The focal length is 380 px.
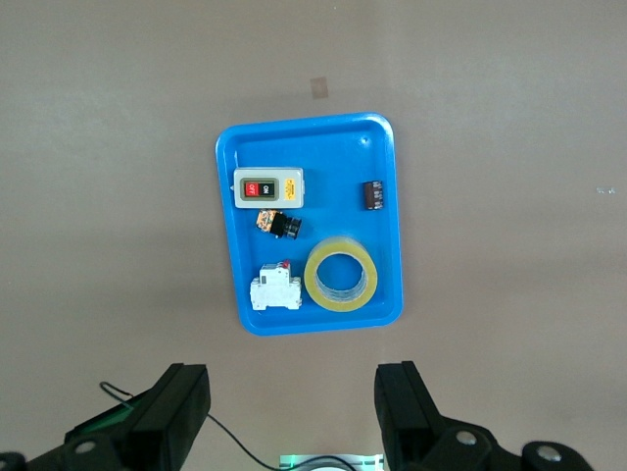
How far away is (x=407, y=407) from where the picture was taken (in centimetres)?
14.5

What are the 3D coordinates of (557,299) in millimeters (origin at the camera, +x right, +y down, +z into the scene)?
(408, 101, 636)

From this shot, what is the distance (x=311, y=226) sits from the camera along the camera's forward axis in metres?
0.615

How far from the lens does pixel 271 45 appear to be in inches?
22.04

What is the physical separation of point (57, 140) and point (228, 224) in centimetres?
30.2

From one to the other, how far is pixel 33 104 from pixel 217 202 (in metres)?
0.315

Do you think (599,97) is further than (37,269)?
No

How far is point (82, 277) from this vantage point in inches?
25.02

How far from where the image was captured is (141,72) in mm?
569

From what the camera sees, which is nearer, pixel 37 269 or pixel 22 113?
pixel 22 113

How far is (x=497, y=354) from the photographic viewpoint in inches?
25.90

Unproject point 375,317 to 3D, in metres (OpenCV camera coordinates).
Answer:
(0.096, 0.126, 0.617)

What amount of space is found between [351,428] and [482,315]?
31.1cm

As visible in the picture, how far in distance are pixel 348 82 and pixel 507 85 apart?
241 mm

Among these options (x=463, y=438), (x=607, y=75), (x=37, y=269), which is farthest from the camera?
(x=37, y=269)

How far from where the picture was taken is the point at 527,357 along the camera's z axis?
2.160ft

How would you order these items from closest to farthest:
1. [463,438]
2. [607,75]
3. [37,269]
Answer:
[463,438], [607,75], [37,269]

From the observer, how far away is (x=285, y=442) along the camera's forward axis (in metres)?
0.697

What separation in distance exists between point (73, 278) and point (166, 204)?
20.8cm

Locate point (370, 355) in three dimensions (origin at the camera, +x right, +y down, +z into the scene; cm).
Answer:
(9.4, 20.2, 66.1)

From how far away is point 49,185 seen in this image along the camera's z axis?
60.5 centimetres

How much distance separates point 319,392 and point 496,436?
337 millimetres

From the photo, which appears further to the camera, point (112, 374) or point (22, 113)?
point (112, 374)
